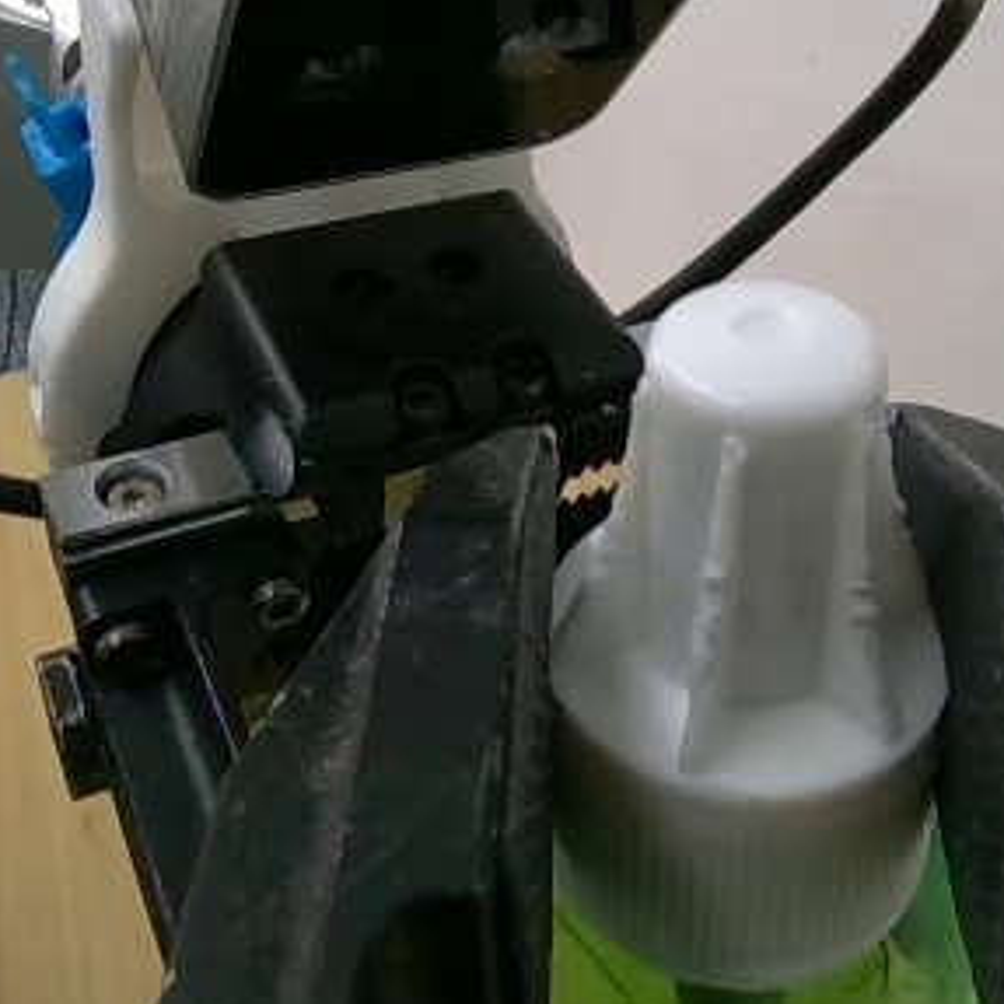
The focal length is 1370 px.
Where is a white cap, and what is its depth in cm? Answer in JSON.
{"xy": [743, 631], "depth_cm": 7.9}
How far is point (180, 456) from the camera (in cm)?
13.2
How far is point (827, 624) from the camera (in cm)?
8.0
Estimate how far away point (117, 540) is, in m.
0.123
